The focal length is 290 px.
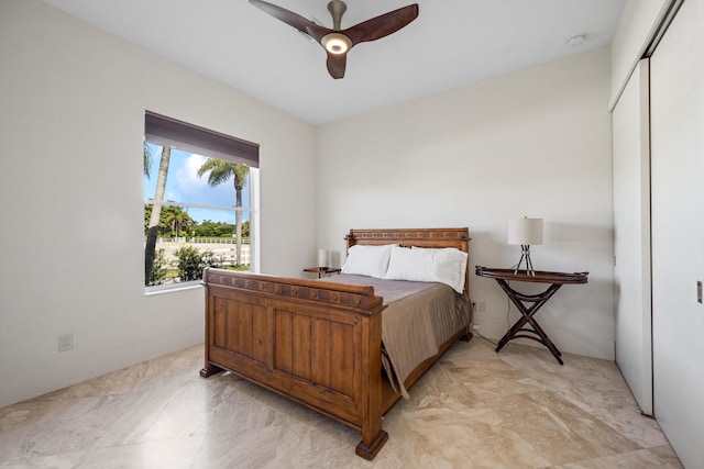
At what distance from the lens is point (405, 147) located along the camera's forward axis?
12.3ft

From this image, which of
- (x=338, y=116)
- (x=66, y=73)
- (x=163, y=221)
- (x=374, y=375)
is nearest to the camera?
(x=374, y=375)

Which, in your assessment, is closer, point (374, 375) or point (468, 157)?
point (374, 375)

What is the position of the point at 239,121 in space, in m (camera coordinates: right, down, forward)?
(-1.33, -1.34, 3.46)

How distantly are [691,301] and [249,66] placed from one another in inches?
146

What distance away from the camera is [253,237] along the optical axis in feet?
12.4

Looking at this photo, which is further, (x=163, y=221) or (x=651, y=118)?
(x=163, y=221)

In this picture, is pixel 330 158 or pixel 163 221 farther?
pixel 330 158

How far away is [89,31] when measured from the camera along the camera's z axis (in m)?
2.35

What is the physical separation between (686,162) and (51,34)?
4.12 m

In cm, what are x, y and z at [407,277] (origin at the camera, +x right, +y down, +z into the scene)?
(57, 44, 300)

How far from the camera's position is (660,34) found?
1.71m

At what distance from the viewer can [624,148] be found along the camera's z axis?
7.45 feet

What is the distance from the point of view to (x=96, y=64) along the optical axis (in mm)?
2383

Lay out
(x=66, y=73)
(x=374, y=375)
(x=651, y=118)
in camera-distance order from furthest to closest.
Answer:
(x=66, y=73), (x=651, y=118), (x=374, y=375)

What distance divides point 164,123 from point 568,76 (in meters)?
3.93

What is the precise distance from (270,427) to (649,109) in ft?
10.2

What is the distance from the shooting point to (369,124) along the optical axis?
4.07 m

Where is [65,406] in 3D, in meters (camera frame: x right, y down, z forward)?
(-1.93, 1.16, 1.97)

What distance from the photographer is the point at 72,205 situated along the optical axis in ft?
7.42

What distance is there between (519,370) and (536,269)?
1031 mm

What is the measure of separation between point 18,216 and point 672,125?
162 inches

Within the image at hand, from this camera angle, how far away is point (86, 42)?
91.7 inches
